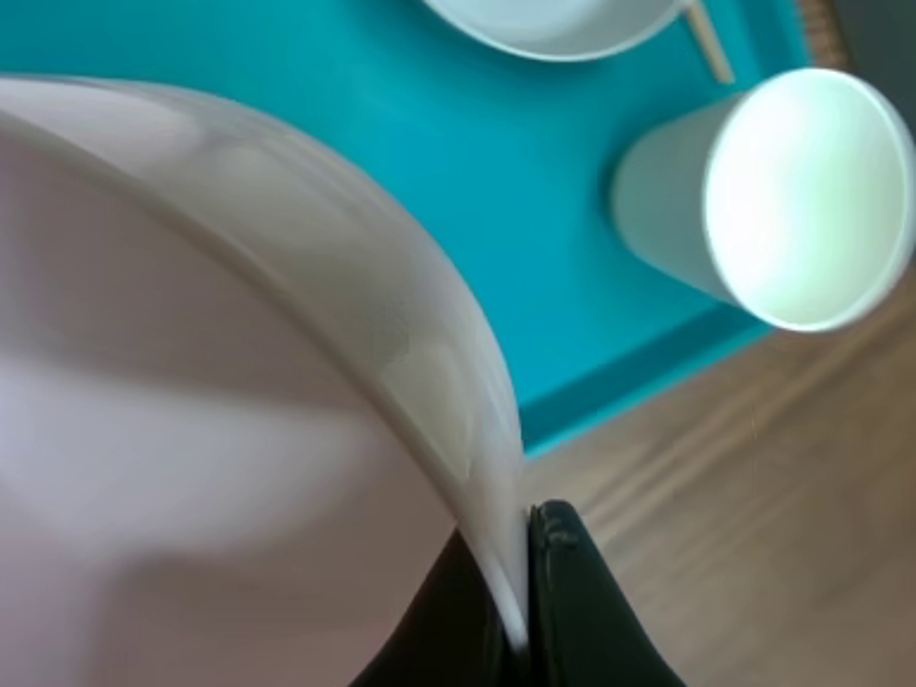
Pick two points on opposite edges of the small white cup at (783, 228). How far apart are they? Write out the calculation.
True size ≈ 7.7 cm
Edge pixels: (728, 99), (826, 329)
Size in pixels = sqrt((826 - 728)^2 + (329 - 99)^2) = 250 px
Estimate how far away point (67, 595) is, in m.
0.119
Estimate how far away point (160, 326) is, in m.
0.111
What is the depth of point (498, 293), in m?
0.290
